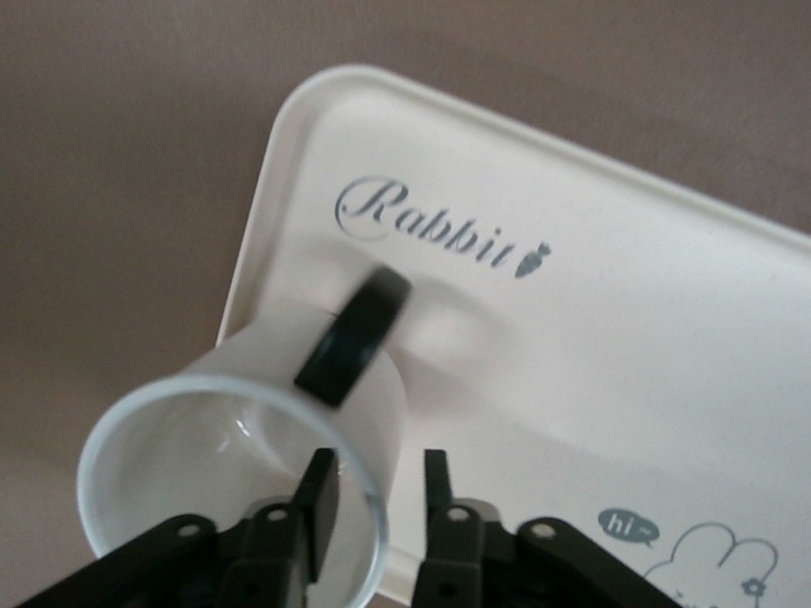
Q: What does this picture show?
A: A white mug with a black handle is at the edge of a white tray printed with rabbit-themed designs, with black gripper fingers in front.
Q: find the forward offset of the cup @ (255, 419) from the fingertips along the gripper's pointing direction
Measure in centimetres.
A: 5.7
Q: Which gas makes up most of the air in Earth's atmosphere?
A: Nitrogen
Q: How should I move — left/right, up/down — so the gripper aims at the cup @ (255, 419)? Measure in centimetres.
A: left 5.9, then up 0.8
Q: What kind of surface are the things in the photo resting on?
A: They are on a plain, brownish-grey surface.
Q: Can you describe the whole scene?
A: A pale tray with the word "Rabbit" and a cartoon rabbit saying "hi" lies on a brownish surface. A white mug with a black handle is tilted at the tray's left side, its open rim facing the camera. Two black gripper fingers reach in from the bottom of the view.
